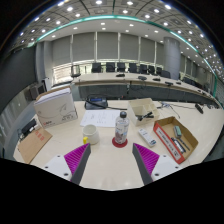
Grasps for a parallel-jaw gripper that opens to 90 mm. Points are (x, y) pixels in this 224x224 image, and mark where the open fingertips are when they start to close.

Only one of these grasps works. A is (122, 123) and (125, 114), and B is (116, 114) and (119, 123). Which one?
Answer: A

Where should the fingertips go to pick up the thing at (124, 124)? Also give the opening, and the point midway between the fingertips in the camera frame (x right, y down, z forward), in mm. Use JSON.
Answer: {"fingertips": [[115, 118], [129, 120]], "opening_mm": 68, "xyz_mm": [45, 35, 393]}

